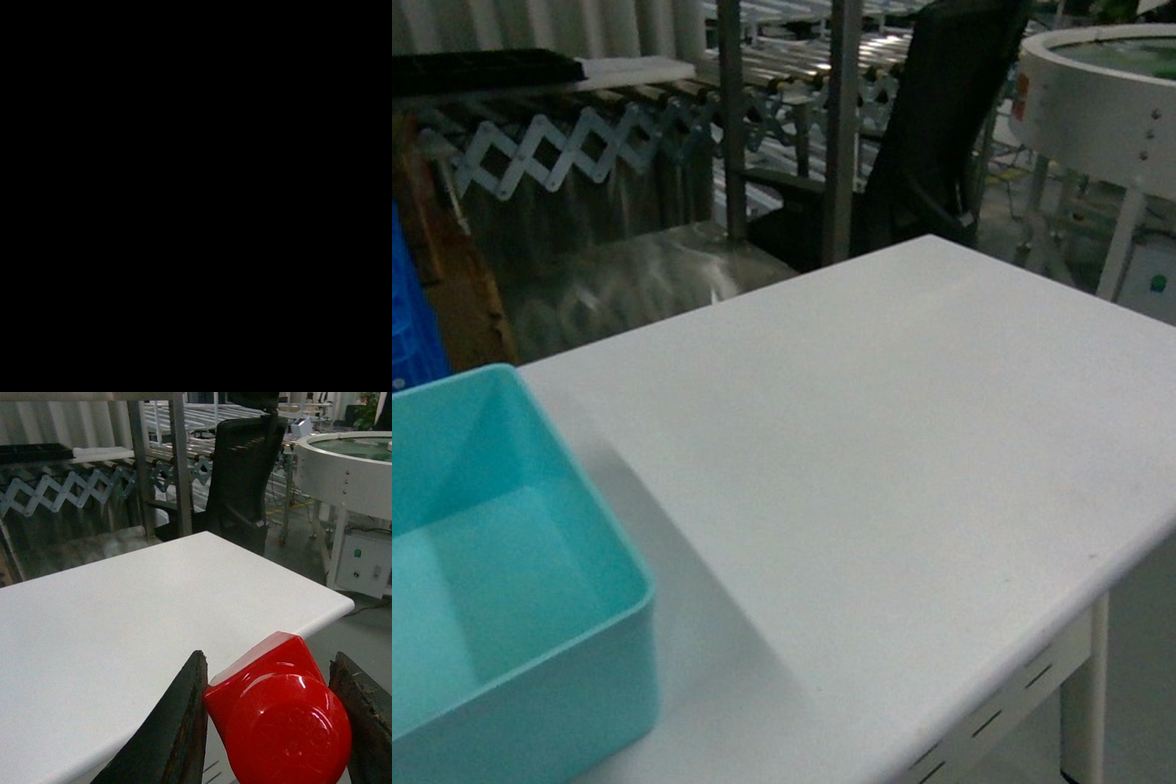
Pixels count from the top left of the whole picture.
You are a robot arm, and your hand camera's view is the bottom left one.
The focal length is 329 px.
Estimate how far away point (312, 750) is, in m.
0.07
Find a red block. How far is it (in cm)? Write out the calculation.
Location: (279, 727)
Opposite edges: (227, 755), (332, 691)
Span in the image = √((332 − 227)² + (755 − 691)²) = 123 px
True span ≈ 2.7 cm
Depth = focal length × true span / span in the image = 329 × 2.7 / 123 = 7.2 cm
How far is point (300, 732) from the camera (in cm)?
6.9
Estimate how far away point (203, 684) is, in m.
0.09
